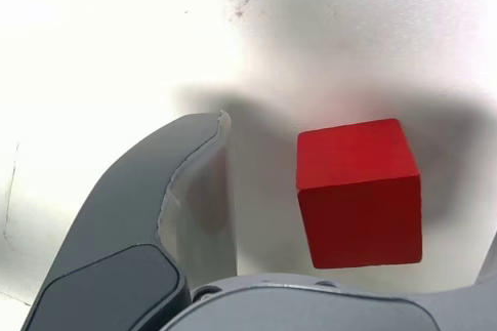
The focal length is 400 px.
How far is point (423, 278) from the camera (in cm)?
19.9
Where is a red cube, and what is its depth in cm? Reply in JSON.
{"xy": [360, 193], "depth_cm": 12.4}
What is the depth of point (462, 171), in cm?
16.3
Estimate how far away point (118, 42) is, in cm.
15.9
